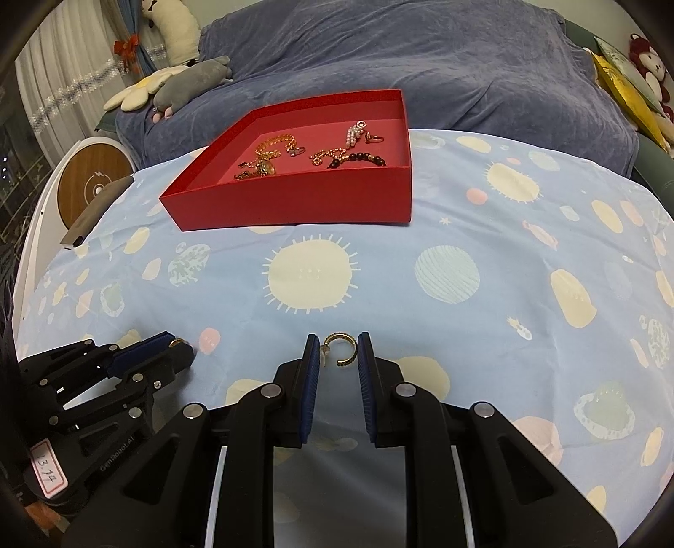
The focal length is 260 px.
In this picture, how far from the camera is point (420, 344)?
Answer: Around 0.139 m.
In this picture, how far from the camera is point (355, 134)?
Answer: Around 0.289 m.
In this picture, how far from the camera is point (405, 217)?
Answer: Around 0.186 m.
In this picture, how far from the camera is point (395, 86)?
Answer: Around 0.580 m.
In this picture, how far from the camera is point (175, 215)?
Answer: Around 0.227 m.
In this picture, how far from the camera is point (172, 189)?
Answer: Around 0.225 m.
